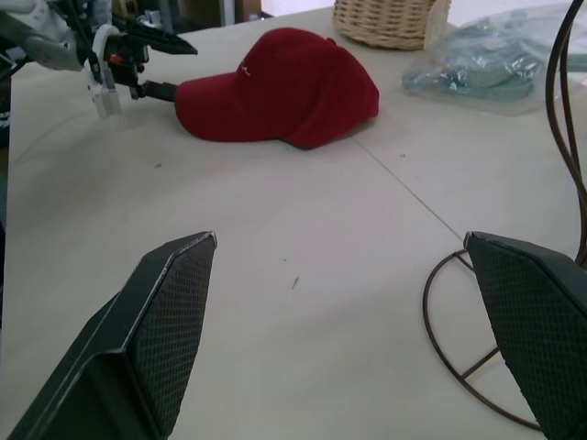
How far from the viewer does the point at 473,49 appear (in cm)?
52.0

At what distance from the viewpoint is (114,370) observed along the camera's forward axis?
0.057 metres

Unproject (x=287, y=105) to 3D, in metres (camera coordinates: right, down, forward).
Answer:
(-0.002, -0.137, 0.435)

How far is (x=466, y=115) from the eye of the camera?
0.509 meters

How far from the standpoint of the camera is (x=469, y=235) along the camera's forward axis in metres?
0.104

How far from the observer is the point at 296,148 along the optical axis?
457 mm

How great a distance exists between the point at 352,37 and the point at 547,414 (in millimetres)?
677

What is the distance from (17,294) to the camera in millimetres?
302

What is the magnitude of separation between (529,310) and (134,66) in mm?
467

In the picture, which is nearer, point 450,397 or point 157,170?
point 450,397

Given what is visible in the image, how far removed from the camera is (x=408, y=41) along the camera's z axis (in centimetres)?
63.2

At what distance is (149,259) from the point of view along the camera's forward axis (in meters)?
0.076

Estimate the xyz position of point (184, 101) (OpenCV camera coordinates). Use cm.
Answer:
(-13.0, -14.8, 44.9)

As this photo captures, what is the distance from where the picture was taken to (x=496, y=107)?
1.693ft

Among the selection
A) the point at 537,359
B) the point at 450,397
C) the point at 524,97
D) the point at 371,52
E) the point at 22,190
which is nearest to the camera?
the point at 537,359

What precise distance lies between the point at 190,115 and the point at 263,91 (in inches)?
3.84

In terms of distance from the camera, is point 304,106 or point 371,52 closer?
point 304,106

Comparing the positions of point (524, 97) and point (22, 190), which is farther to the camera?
point (524, 97)

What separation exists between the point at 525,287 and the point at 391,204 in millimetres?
314

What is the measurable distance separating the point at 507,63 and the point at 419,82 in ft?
0.381

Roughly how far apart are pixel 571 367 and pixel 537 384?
1.1 centimetres

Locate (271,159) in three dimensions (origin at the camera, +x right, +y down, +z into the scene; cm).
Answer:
(-2.2, -7.4, 44.3)

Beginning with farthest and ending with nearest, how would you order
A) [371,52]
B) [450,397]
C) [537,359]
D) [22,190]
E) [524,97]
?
[371,52] > [524,97] > [22,190] > [450,397] > [537,359]
